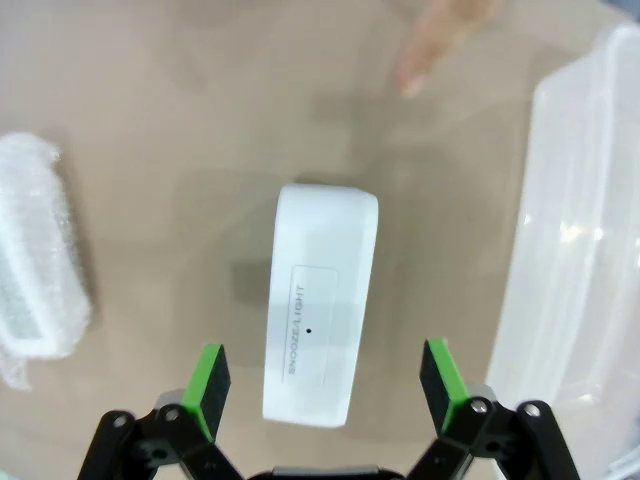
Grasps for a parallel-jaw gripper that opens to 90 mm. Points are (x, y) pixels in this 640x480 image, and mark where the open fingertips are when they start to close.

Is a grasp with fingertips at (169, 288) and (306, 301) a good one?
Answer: No

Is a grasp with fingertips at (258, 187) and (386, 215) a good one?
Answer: No

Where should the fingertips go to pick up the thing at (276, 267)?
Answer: [[252, 297], [374, 307]]

